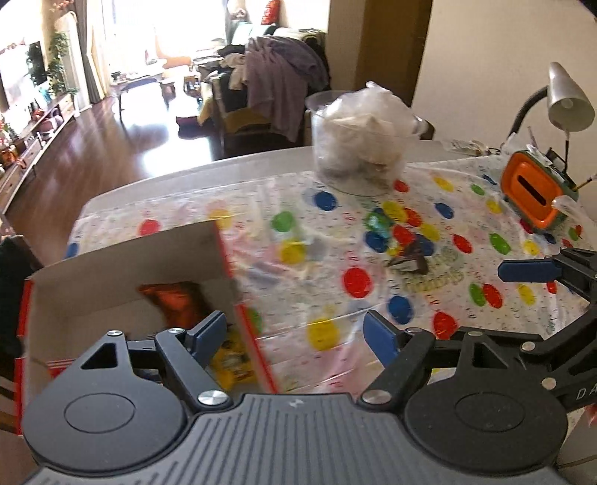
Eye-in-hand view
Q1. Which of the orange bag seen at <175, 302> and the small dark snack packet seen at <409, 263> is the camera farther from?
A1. The small dark snack packet is further away.

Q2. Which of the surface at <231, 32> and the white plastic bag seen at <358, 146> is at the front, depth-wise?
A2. The white plastic bag seen at <358, 146>, it seems.

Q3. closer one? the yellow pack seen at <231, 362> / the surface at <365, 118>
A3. Looks like the yellow pack seen at <231, 362>.

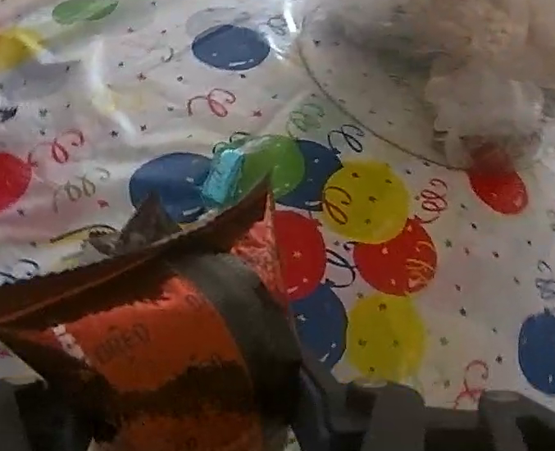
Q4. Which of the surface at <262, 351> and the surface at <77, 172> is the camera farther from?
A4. The surface at <77, 172> is further away.

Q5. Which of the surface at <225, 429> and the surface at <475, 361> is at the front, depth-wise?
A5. The surface at <225, 429>, it seems.

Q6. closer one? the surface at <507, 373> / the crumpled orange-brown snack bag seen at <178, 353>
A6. Looks like the crumpled orange-brown snack bag seen at <178, 353>.

